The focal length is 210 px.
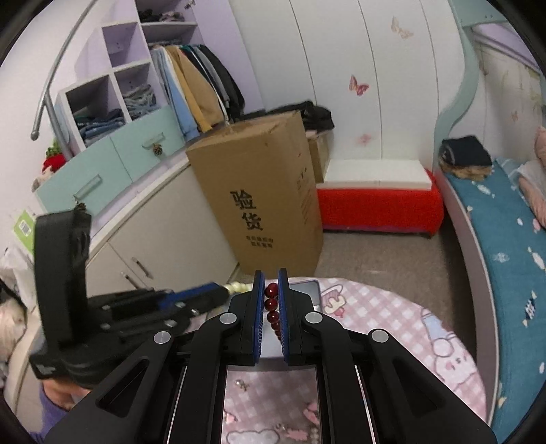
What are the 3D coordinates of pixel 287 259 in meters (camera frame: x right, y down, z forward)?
(0.094, 0.161, 1.065)

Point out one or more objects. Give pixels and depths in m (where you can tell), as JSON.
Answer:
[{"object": "table", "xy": [392, 314], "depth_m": 0.236}, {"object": "box", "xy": [307, 288]}, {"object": "dark red bead bracelet", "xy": [272, 309]}]

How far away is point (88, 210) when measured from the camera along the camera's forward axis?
562 mm

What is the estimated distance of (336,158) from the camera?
1.350m

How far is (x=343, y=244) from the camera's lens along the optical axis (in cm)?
128.1

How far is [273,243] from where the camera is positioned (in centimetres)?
102.4

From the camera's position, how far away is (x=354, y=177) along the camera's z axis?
1.117 meters

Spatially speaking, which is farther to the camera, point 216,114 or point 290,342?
point 216,114

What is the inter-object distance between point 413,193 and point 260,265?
954mm

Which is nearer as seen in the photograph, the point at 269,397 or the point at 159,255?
the point at 269,397

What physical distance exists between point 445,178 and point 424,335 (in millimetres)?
1126

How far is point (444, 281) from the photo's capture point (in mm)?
825

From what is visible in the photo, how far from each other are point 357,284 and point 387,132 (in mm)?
1213

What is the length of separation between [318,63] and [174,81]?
81.7 centimetres

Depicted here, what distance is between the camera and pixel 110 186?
642mm

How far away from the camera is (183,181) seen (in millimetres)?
872

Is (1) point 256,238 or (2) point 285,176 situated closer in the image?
(2) point 285,176

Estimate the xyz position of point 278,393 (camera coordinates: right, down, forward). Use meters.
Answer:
(0.012, 0.205, 0.201)
